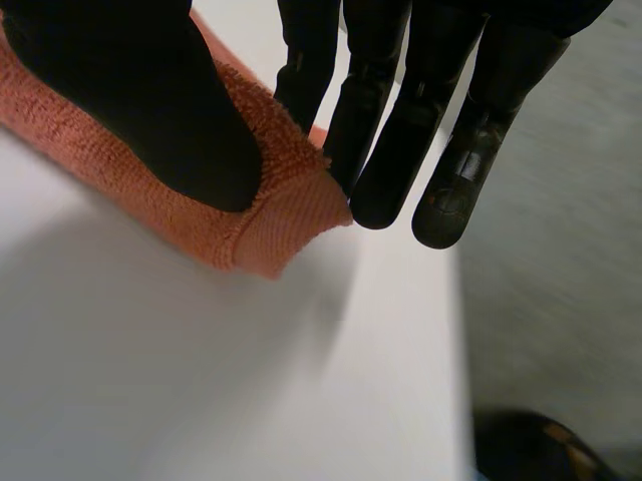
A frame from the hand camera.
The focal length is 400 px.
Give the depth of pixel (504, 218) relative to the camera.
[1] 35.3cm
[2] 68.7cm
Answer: [2]
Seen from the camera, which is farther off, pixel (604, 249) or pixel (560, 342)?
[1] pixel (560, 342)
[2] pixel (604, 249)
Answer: [1]
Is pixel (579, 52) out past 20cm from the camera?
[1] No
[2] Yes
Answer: [2]
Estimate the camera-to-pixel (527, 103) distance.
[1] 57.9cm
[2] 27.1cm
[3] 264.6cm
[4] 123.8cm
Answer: [1]
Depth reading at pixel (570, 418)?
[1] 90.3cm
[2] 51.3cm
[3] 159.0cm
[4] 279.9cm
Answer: [1]
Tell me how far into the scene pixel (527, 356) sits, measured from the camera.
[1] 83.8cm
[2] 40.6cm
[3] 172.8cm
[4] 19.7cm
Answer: [1]
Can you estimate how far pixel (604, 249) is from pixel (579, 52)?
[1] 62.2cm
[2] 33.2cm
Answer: [2]
